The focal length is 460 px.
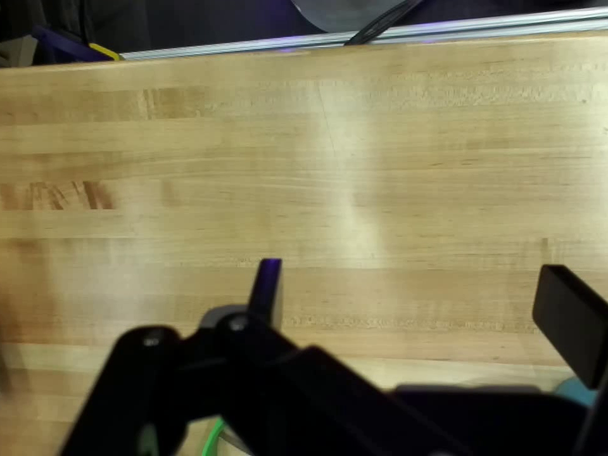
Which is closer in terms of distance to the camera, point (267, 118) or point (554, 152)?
point (554, 152)

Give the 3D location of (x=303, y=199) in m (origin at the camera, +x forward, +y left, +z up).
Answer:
(0.404, 0.001, 0.024)

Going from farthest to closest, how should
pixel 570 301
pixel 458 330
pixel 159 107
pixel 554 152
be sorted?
1. pixel 159 107
2. pixel 458 330
3. pixel 554 152
4. pixel 570 301

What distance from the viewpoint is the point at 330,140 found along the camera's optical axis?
0.392 metres

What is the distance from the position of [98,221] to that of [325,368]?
41.2cm

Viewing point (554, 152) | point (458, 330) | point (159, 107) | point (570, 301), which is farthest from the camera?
point (159, 107)

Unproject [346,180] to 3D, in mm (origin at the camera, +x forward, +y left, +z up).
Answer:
(394, -36, 40)

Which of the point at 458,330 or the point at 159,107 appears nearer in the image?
the point at 458,330

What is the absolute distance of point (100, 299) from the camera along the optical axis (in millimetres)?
460

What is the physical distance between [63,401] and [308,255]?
0.298 m

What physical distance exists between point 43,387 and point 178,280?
7.54 inches

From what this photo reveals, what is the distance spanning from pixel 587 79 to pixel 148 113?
365mm

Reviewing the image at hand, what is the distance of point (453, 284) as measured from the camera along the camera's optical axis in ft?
1.261

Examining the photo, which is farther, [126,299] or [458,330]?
[126,299]

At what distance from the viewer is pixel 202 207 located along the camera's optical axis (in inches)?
16.74

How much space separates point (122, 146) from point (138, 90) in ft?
0.172

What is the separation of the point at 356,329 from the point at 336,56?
23.3cm

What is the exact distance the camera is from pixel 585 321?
12.6cm

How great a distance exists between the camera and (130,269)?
449mm

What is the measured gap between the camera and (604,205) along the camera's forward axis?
0.352 m

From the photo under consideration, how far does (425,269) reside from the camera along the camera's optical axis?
38.8 cm

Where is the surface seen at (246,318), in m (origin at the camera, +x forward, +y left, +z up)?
(0.116, 0.014, -0.023)

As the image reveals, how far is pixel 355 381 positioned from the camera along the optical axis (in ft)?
0.285
